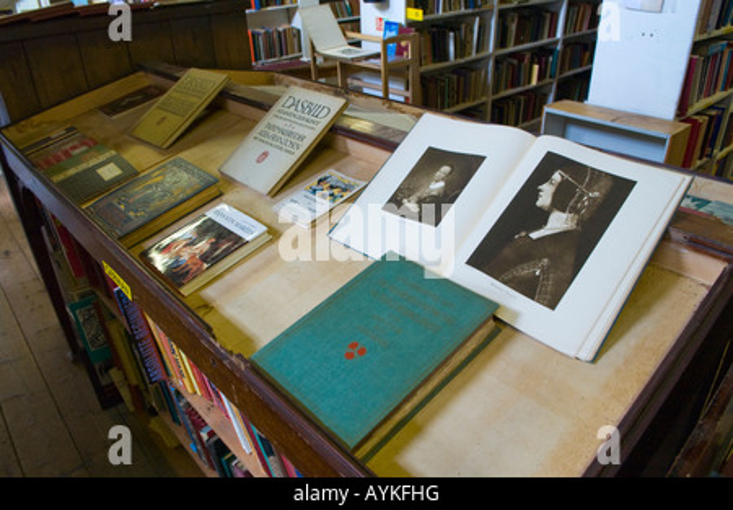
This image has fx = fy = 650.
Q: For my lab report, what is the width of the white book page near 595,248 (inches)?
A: 11.0 inches.
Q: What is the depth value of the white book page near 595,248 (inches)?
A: 33.4 inches.
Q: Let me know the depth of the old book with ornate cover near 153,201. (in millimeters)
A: 1257 millimeters.
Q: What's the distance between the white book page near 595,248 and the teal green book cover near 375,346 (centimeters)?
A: 31.2 centimeters.
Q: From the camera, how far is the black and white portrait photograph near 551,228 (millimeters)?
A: 881 millimeters.
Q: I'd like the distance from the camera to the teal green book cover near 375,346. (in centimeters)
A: 83.1 centimeters.
